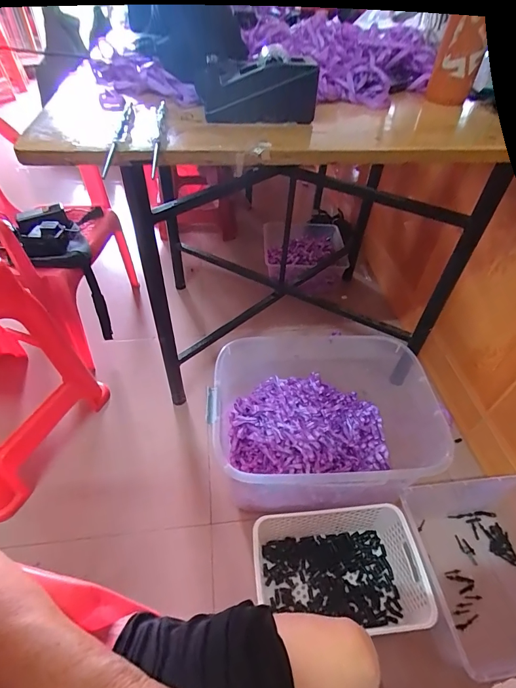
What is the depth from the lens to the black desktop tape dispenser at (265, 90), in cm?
49.5
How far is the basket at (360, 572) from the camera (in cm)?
72.7
